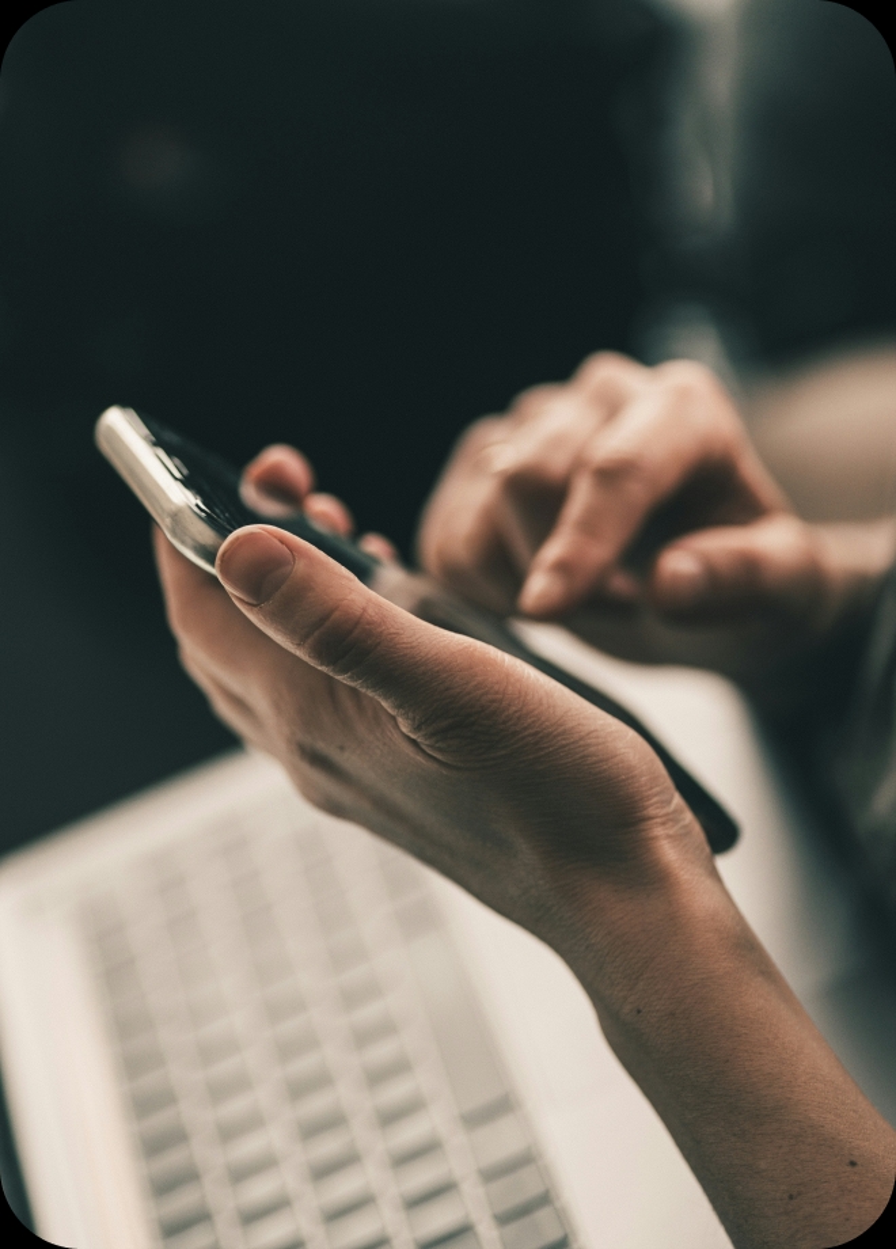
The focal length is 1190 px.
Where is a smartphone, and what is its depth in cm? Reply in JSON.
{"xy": [221, 511], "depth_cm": 20.3}
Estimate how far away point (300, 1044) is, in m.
0.253
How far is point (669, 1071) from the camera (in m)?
0.194
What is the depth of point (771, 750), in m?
0.286
